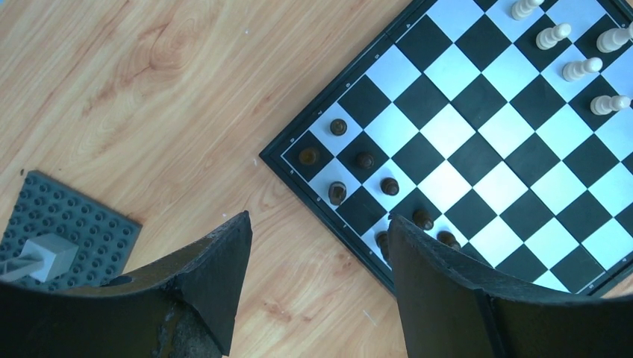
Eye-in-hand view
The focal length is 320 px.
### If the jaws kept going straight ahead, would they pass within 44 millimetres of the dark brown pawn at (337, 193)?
no

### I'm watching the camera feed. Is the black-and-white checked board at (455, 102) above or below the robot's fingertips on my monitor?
above

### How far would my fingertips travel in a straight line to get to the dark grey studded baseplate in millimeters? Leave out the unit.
334

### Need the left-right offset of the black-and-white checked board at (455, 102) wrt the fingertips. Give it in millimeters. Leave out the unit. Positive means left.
-119

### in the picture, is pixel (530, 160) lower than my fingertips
no

